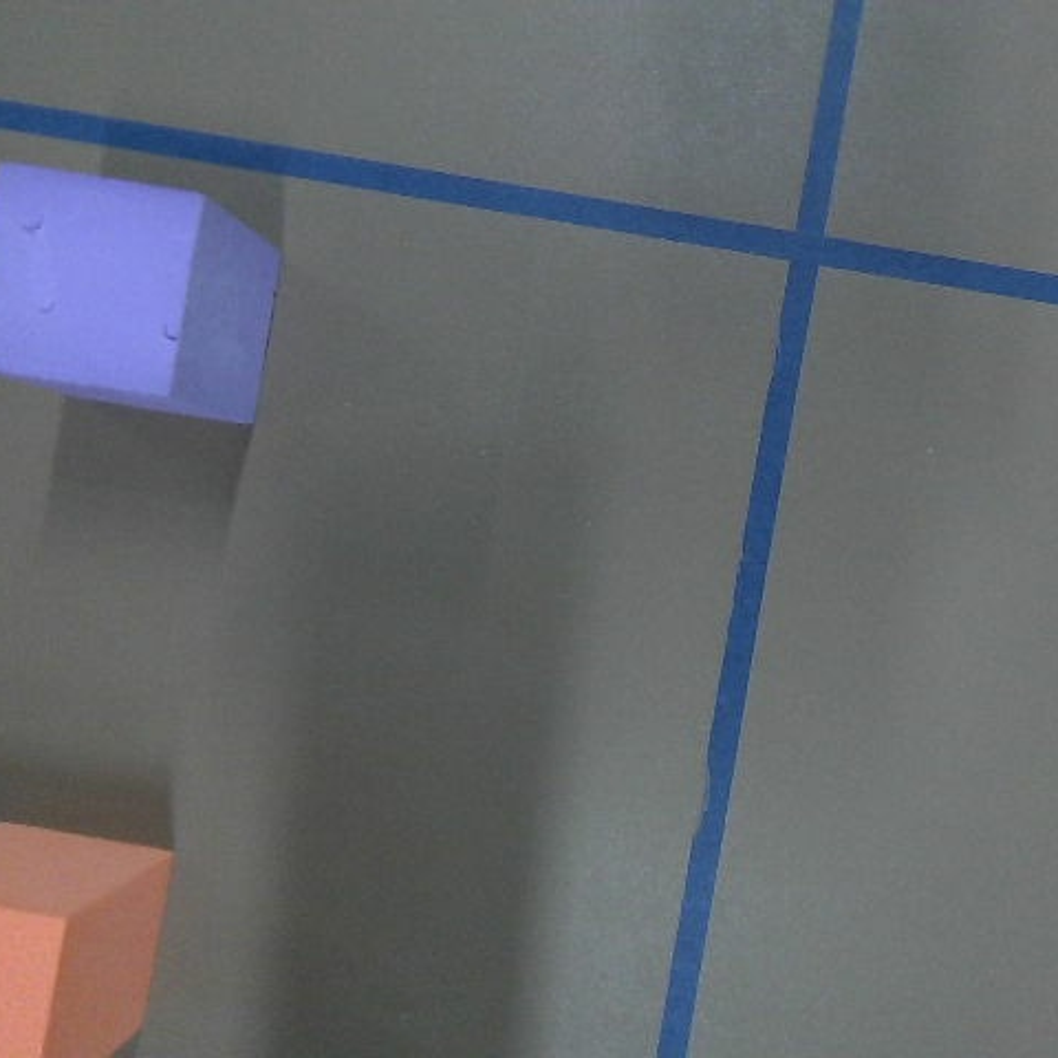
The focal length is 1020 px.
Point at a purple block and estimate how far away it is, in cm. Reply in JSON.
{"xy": [122, 287], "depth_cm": 28.9}
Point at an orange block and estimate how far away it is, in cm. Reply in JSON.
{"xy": [58, 935], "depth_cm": 28.2}
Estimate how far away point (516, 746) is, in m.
0.35
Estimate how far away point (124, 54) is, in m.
0.35
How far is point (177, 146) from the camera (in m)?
0.35
